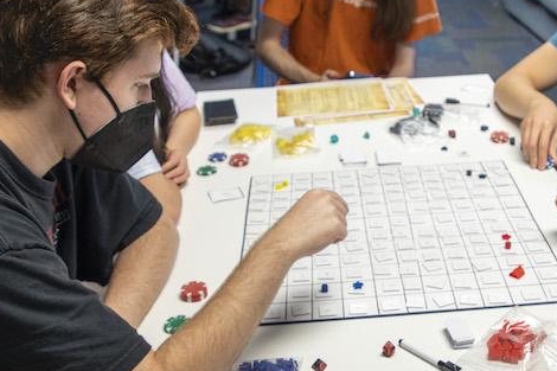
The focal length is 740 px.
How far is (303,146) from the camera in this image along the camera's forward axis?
189cm

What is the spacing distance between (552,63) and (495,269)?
0.96 m

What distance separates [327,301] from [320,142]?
2.32ft

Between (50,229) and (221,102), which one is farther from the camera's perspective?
(221,102)

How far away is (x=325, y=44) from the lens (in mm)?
2699

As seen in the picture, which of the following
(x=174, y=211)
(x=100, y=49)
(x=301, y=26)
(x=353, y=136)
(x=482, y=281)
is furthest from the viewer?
(x=301, y=26)

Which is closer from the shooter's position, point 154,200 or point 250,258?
point 250,258

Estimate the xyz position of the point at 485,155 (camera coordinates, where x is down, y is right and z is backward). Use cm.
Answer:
(-7, 51, -178)

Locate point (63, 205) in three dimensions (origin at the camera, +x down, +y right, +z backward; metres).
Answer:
(0.04, -0.38, -1.39)

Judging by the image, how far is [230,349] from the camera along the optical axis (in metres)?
1.08

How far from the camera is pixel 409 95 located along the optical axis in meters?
2.19

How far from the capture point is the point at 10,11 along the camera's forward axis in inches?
43.1

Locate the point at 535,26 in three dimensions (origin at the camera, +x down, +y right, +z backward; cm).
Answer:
(-112, 180, -500)

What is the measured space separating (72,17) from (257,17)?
5.98 ft

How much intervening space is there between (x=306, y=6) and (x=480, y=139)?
1.03 metres

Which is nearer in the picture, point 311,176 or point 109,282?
point 109,282

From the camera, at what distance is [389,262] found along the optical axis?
1380 millimetres

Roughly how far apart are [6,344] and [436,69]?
3.97m

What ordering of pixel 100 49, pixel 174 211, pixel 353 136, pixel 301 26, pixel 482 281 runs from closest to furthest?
pixel 100 49, pixel 482 281, pixel 174 211, pixel 353 136, pixel 301 26

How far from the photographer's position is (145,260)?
139cm

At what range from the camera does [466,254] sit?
4.52ft

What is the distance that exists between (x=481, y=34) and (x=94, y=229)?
14.2 feet

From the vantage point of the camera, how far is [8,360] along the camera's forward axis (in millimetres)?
954
